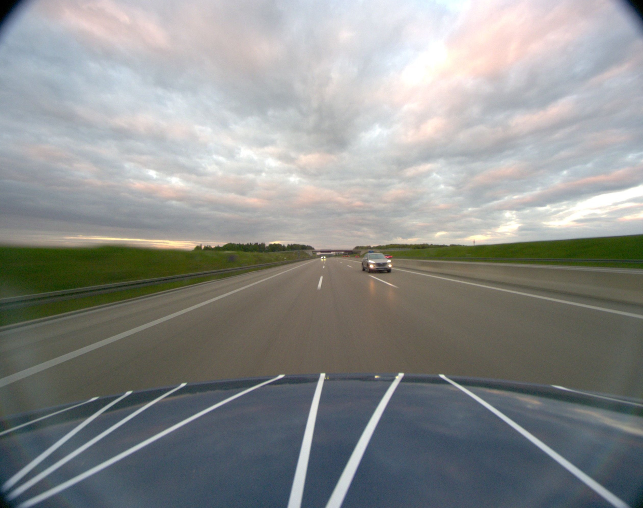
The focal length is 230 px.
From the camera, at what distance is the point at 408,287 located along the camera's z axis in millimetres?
10670

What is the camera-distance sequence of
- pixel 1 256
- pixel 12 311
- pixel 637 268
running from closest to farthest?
pixel 12 311
pixel 1 256
pixel 637 268

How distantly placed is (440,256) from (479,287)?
55676 mm

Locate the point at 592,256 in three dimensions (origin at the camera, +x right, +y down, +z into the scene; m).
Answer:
(30.93, 0.26, 26.12)

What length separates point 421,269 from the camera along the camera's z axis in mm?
19452

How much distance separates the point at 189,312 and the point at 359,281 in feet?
30.3

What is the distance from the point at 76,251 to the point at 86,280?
8.95ft

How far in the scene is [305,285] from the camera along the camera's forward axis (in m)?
13.0

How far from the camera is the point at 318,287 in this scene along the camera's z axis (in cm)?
1201

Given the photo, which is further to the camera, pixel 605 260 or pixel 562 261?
pixel 562 261

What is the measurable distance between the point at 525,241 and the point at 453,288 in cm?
4044

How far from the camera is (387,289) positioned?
417 inches

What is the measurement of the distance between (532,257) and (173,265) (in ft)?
144

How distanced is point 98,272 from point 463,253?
59.4 meters

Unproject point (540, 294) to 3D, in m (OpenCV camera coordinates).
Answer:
(7.72, 1.45, 8.08)

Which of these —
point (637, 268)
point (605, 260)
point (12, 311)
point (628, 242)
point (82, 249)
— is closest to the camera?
point (12, 311)

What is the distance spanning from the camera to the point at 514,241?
138ft

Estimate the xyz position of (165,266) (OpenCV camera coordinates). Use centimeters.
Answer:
(-1069, 85, 1594)

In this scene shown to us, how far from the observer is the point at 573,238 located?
3131 cm

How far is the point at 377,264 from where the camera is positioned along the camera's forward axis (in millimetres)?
22244

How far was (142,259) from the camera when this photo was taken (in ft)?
47.3

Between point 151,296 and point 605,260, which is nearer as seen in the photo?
point 151,296
